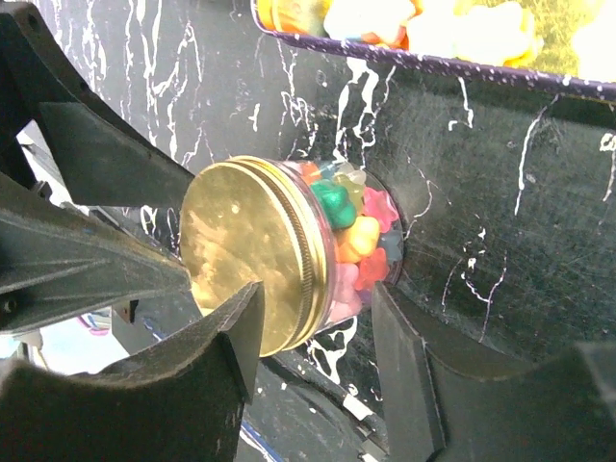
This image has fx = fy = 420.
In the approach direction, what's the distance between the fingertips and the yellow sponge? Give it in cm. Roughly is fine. Can't see any yellow sponge
